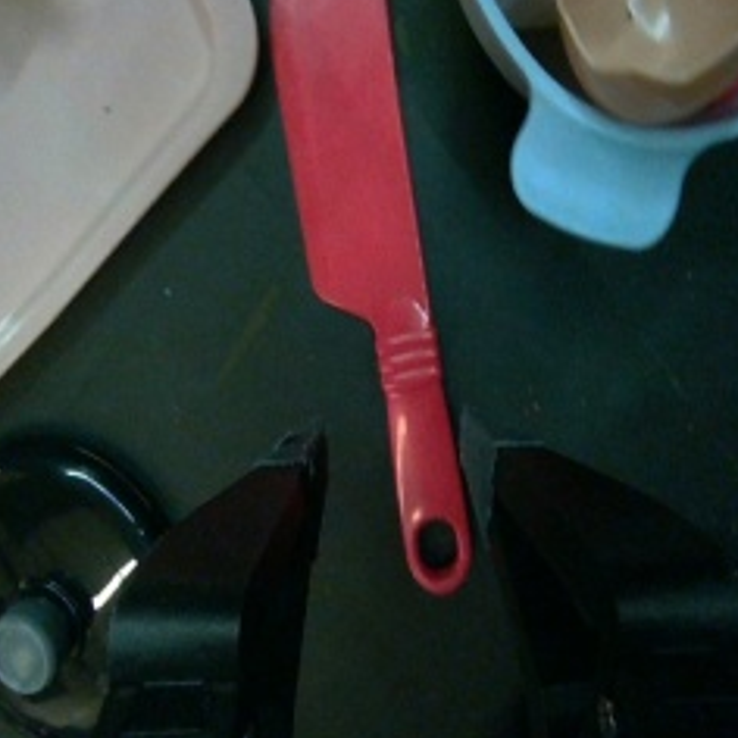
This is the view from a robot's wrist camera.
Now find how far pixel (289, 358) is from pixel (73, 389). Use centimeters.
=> 8.4 cm
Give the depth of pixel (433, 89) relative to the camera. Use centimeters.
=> 15.6 cm
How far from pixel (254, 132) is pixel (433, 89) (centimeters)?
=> 5.9 cm
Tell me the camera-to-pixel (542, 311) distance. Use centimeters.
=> 16.4 cm
